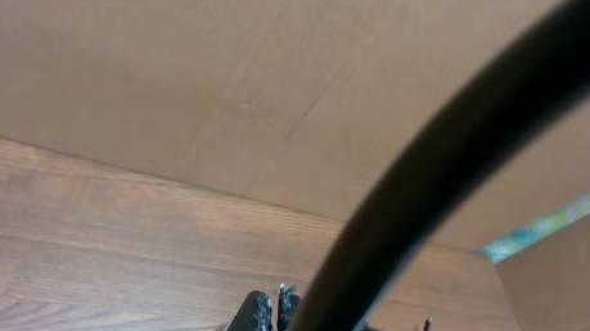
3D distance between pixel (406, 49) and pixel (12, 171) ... 62.7 cm
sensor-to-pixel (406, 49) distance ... 60.3 cm
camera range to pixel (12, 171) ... 63.1 cm
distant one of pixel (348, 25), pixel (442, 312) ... pixel (442, 312)
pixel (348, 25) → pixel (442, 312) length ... 68.8 cm
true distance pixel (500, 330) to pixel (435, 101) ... 64.0 cm
